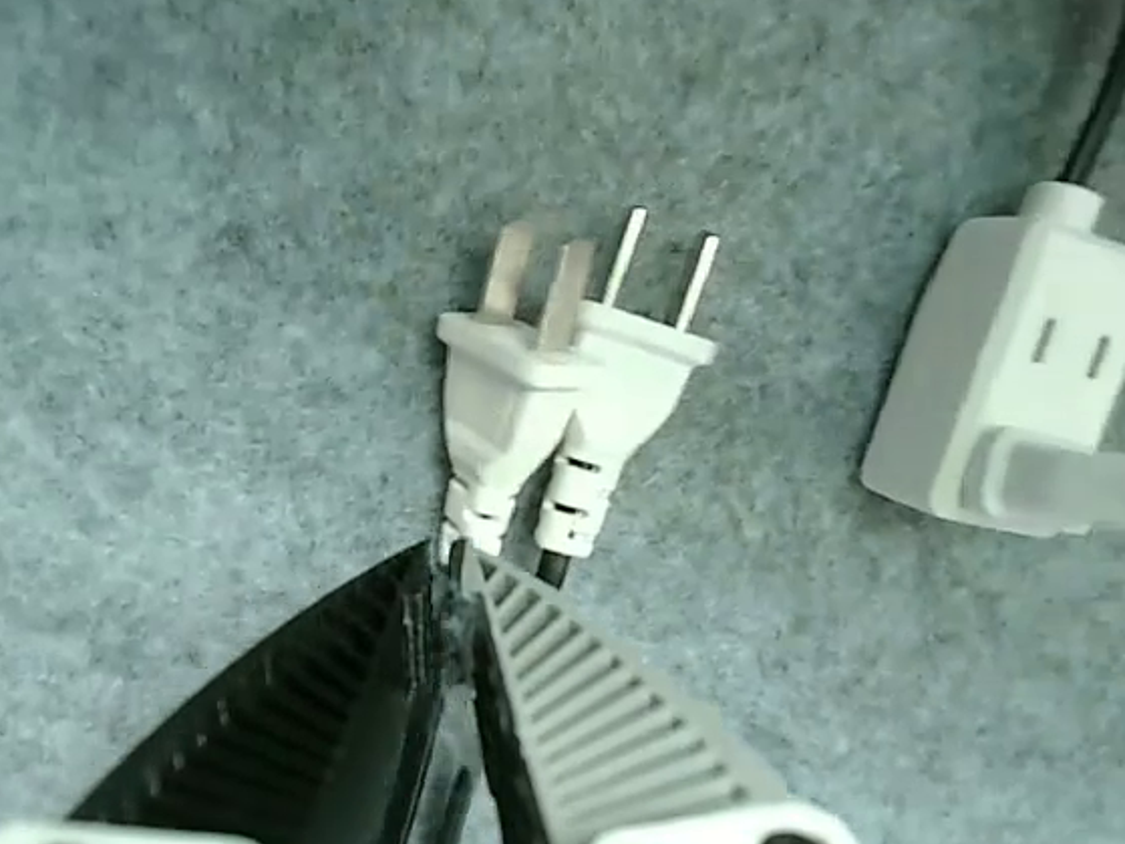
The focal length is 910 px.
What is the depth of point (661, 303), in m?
0.144
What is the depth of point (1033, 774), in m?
0.184
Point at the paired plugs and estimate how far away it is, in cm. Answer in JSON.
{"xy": [542, 373], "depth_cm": 12.7}
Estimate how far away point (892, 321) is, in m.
0.154
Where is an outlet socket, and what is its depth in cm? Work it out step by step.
Pixel: (1005, 391)
Opposite edges: (966, 523), (1057, 184)
Size in pixels = sqrt((1057 - 966)^2 + (523 - 184)^2) = 351 px
Physical size: about 5.5 cm
Distance from the camera = focal length * physical size / size in pixels = 910 * 5.5 / 351 = 14.3 cm
